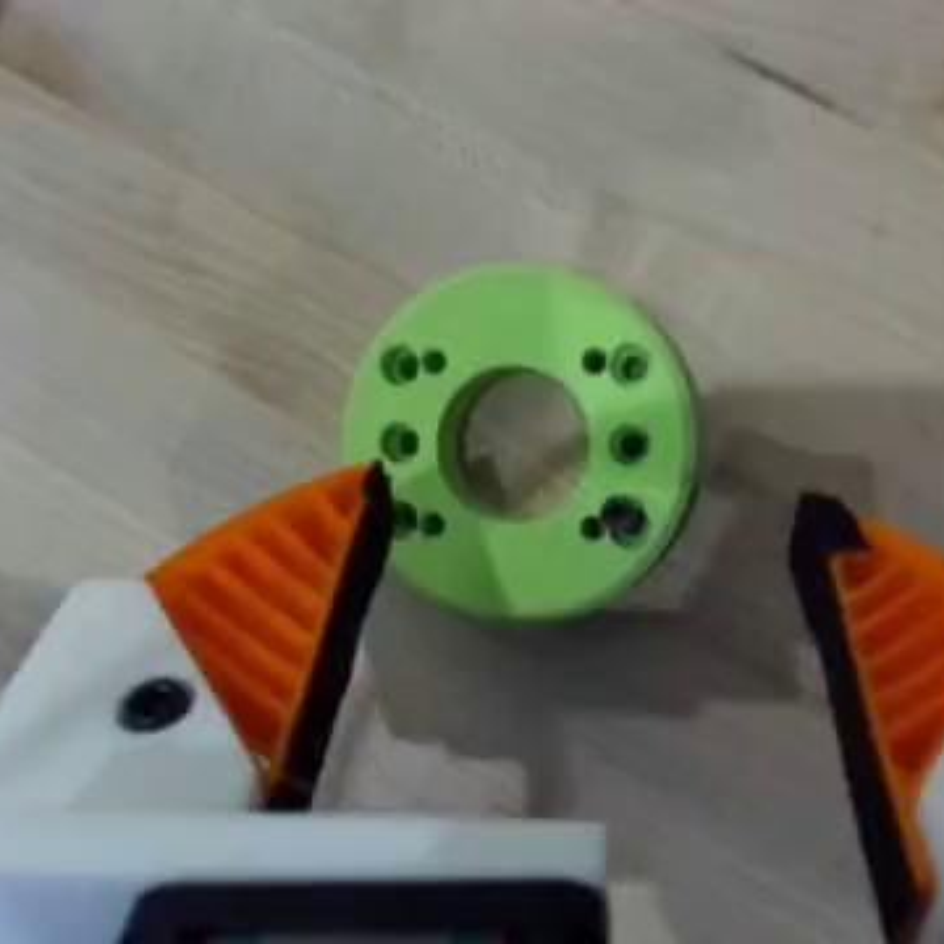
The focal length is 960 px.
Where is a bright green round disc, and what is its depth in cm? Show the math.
Position in the image: (507, 318)
Opposite edges: (342, 441), (696, 441)
Size in the image = 696 - 342 = 354 px
Real size ≈ 8.8 cm
Distance = focal length · real size / size in the image = 960 · 8.8 / 354 = 23.9 cm
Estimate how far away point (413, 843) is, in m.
0.114
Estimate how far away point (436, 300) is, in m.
0.236
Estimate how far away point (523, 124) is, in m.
0.252
